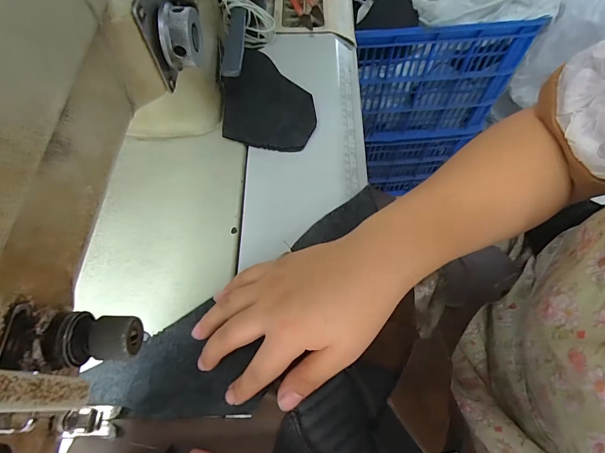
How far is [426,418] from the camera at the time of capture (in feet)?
0.924

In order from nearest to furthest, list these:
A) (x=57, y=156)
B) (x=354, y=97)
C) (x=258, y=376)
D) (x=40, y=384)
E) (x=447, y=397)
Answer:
(x=40, y=384)
(x=57, y=156)
(x=258, y=376)
(x=447, y=397)
(x=354, y=97)

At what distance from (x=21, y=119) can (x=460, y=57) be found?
29.95 inches

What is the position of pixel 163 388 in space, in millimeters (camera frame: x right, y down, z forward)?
(-103, 120, 272)

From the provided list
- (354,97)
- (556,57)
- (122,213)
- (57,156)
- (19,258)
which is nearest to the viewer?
(19,258)

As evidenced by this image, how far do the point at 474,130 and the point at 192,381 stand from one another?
89.3cm

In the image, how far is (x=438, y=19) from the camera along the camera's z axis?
2.189 feet

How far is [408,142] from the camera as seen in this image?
0.905m

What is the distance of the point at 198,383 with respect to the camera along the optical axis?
272 mm

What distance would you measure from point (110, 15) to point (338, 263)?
0.616 feet

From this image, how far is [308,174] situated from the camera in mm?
360

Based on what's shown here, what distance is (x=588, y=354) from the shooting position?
0.661 ft

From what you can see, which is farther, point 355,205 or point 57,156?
point 355,205

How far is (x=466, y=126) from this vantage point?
0.883m

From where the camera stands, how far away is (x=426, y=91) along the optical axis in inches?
30.67

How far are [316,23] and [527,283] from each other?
389mm

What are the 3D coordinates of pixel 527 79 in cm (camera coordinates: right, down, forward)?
(58.7, -38.3, 93.4)

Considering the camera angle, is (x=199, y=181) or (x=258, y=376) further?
(x=199, y=181)

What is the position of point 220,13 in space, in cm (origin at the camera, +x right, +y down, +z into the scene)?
(-8.8, -23.1, 40.0)

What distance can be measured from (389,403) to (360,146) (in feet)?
0.826

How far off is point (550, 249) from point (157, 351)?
0.406 metres

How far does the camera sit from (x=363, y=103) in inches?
31.61

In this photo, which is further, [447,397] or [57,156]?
[447,397]
